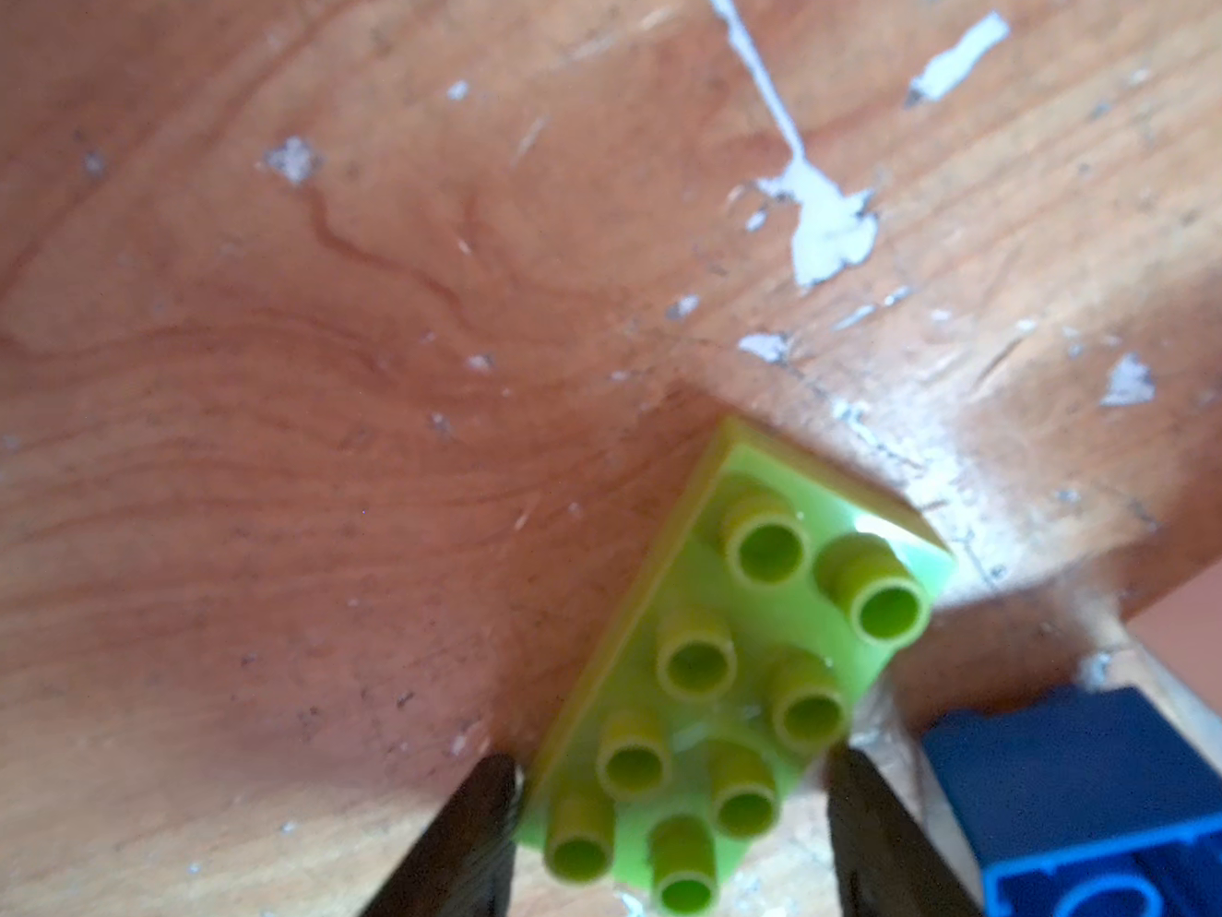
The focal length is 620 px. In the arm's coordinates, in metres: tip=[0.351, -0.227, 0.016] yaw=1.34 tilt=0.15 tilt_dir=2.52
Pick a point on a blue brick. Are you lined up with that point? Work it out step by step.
Blue brick: at (1114, 837)
Going straight down, the gripper lands at: (667, 780)
Gap right in the picture ≈ 0.052 m
Gap up in the picture ≈ 0.011 m (measured in the arm's xy plane; from this camera angle, the point appears below the landing spot)
Picture right, in the arm's axes = (cos(yaw), sin(yaw)) = (cos(1.34), sin(1.34)) = (0.229, 0.973)
Picture up, in the arm's axes = (-sin(yaw), cos(yaw)) = (-0.973, 0.229)
Move = gap right * picture right + gap up * picture up = 0.052 * (0.229, 0.973) + 0.011 * (-0.973, 0.229) = (0.001, 0.053) m
New position = tip + move = (0.351, -0.227) + (0.001, 0.053) = (0.352, -0.174) m
Distance to move = sqrt(0.001^2 + 0.053^2) = 0.053 m
Lined up (within 0.02 m)? 0.053 >= 0.02, so no
